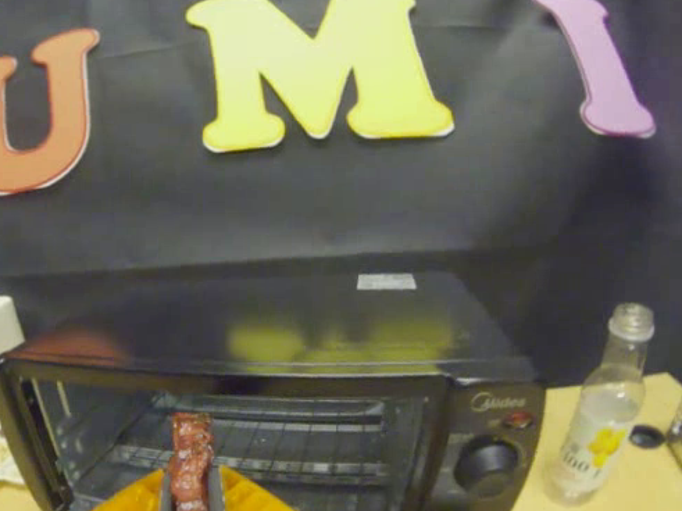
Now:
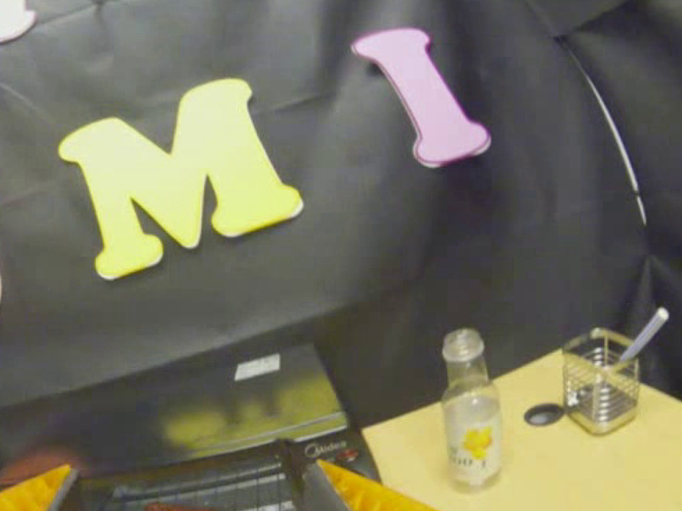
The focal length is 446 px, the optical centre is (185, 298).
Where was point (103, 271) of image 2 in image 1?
[210, 142]
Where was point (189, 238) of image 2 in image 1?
[318, 127]
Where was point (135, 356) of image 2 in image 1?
[221, 248]
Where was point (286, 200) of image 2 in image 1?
[436, 117]
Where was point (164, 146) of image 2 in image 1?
[308, 30]
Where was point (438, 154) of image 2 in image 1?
[604, 122]
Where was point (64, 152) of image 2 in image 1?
[193, 16]
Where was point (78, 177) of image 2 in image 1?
[203, 42]
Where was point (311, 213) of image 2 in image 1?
[460, 138]
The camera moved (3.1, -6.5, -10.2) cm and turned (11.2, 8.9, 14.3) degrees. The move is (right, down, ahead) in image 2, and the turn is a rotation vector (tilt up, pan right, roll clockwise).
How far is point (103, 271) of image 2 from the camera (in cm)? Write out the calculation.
Same point in image 1: (210, 142)
Lens distortion: too large to triangulate
Estimated depth ~ 73.8 cm
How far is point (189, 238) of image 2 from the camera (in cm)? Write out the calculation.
Same point in image 1: (318, 127)
Lens distortion: too large to triangulate
Estimated depth ~ 71.8 cm
